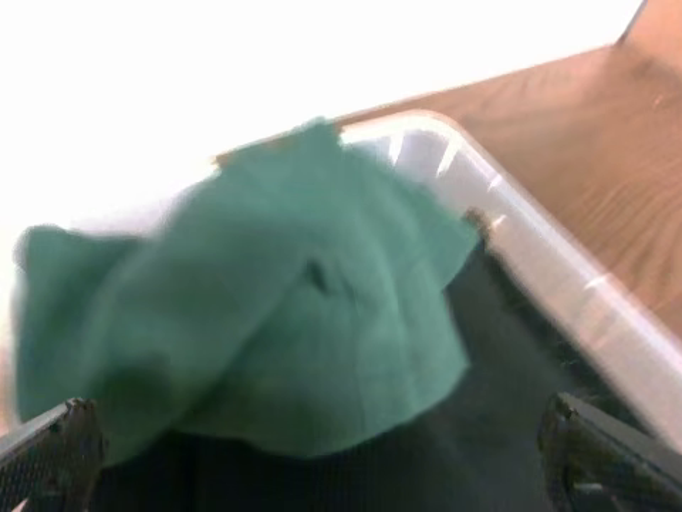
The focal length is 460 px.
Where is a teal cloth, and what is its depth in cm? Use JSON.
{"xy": [247, 327], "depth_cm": 16.9}
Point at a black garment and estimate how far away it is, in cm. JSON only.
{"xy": [456, 461], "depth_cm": 18.1}
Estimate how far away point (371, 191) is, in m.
0.193
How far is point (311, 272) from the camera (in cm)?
17.3
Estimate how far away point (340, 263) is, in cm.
17.3
